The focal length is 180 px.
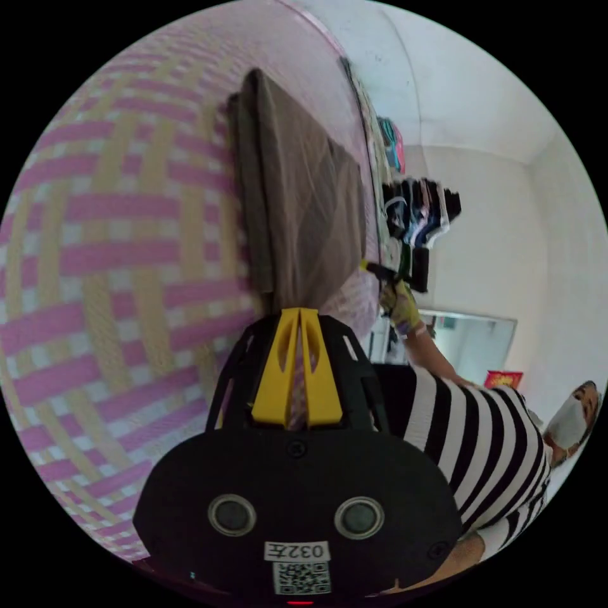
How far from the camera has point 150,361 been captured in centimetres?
7.1

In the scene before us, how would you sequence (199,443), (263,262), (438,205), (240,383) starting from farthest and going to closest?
(438,205), (263,262), (240,383), (199,443)

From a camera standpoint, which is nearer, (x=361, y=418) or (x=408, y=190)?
(x=361, y=418)

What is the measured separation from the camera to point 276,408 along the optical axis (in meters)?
0.063

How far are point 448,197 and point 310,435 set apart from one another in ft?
3.495

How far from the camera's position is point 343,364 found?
0.082m

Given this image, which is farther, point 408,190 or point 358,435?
point 408,190

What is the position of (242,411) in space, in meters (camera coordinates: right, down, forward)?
(-0.025, 0.040, 0.061)

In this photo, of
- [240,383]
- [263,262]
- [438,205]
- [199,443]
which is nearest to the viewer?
[199,443]

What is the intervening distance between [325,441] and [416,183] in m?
1.042

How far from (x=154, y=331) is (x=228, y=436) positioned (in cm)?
6.8

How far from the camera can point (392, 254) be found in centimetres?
80.5

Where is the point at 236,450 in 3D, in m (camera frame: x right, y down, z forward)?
(-0.022, 0.044, 0.043)

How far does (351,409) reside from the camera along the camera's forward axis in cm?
6.3

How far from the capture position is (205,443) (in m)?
0.043

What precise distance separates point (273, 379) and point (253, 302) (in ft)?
0.253

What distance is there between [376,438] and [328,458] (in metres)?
0.017

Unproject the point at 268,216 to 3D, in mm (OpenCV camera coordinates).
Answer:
(-27, -67, 118)

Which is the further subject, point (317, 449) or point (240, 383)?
point (240, 383)

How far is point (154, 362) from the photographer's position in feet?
0.239

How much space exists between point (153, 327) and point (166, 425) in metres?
0.063

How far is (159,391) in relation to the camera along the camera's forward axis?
0.243 ft

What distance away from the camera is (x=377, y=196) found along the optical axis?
68.8 cm
